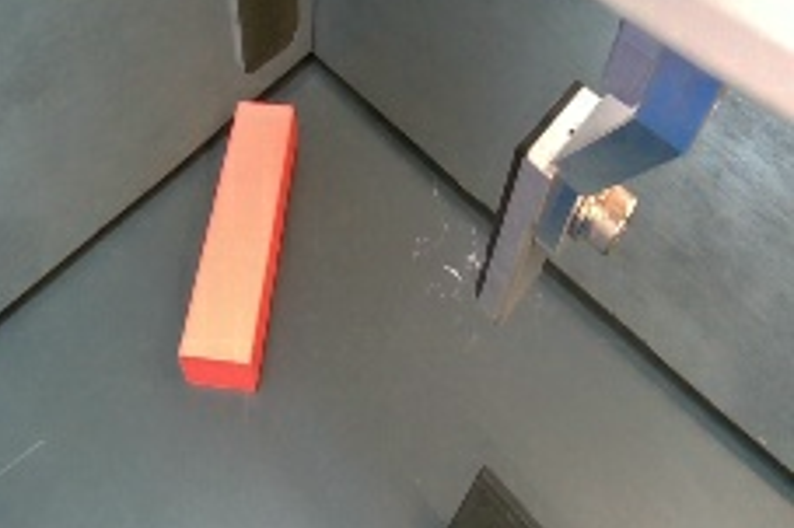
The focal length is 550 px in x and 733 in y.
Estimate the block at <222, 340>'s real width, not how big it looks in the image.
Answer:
Close to 4.1 centimeters.
